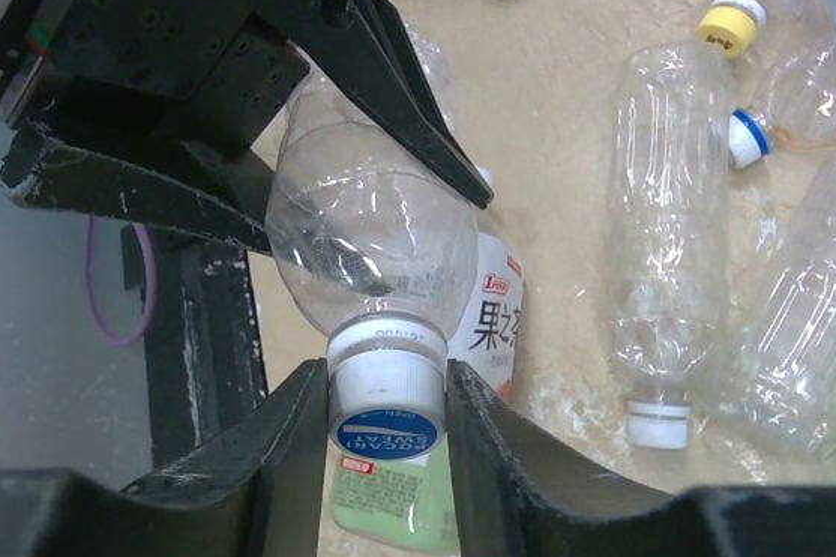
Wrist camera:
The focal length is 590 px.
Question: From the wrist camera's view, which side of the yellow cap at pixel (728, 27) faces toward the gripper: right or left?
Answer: left

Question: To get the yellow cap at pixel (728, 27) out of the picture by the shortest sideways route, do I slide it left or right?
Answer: right

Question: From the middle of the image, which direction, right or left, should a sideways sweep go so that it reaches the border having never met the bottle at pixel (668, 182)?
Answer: left

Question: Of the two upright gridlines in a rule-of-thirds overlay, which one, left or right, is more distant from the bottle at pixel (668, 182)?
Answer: left

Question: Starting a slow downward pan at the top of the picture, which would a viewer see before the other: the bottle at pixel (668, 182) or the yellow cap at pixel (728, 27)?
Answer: the yellow cap

